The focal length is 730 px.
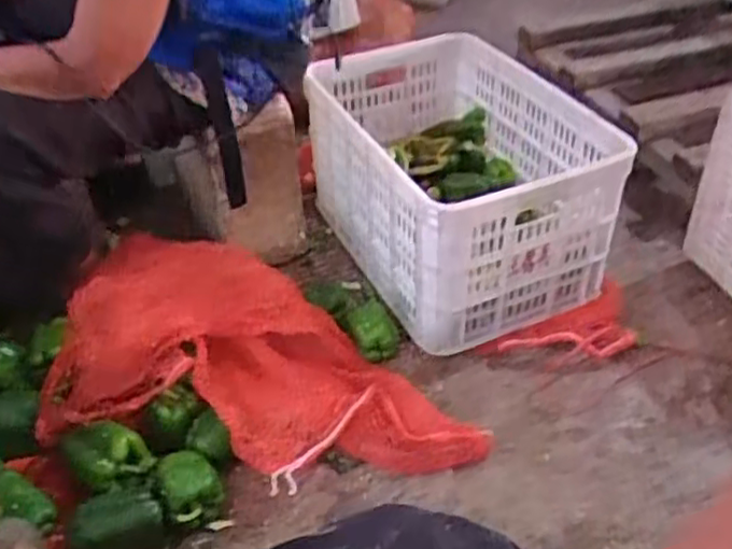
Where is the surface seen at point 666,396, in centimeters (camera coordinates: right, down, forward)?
(43.1, 17.5, 105.0)

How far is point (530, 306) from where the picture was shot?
1138mm

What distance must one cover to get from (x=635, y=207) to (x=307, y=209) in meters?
0.590

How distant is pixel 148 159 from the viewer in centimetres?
125.4

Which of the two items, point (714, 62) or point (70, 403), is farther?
point (714, 62)

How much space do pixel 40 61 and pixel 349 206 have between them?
560 mm

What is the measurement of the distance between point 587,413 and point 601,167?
346 mm

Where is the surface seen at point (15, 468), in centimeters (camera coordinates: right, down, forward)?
(-47.2, 26.2, 98.8)

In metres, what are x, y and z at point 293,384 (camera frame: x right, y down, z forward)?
(-0.101, 0.153, 1.017)

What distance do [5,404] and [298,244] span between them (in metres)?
0.548

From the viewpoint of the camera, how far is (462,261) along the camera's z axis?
1.025 metres

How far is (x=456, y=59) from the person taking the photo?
1307mm

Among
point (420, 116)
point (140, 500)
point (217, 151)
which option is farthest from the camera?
point (420, 116)

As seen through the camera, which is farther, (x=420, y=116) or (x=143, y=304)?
(x=420, y=116)

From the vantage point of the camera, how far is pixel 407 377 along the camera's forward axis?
3.524 ft

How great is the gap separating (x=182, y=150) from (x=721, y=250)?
853mm

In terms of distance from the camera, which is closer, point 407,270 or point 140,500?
point 140,500

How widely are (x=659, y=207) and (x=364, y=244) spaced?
529mm

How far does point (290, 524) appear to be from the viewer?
0.937 meters

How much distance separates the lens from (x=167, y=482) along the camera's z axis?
896 mm

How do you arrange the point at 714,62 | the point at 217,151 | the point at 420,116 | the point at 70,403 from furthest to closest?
the point at 714,62, the point at 420,116, the point at 217,151, the point at 70,403

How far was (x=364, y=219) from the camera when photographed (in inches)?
48.20

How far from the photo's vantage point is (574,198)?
1032 mm
